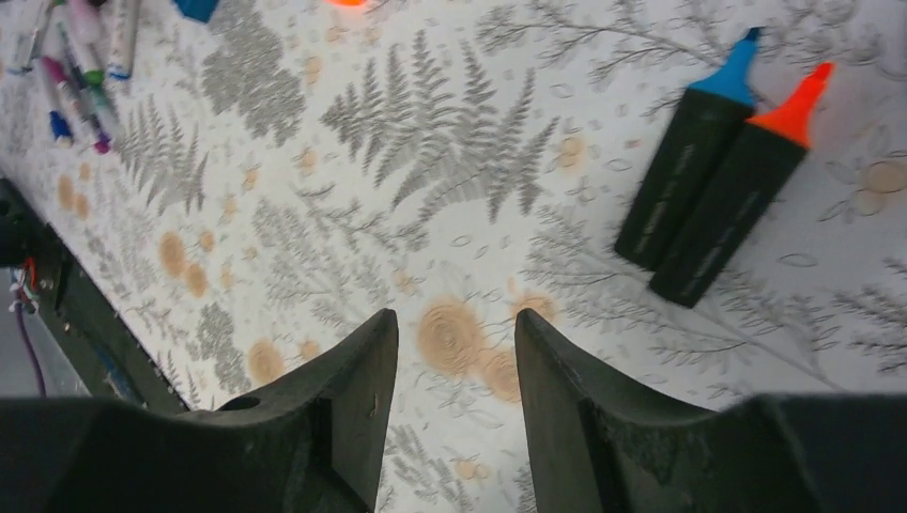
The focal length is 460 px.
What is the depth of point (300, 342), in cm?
33.2
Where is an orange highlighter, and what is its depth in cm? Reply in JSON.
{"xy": [769, 149], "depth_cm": 16.6}
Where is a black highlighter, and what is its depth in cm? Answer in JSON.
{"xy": [716, 106], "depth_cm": 17.4}
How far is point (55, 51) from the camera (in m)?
0.482
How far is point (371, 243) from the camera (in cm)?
28.9
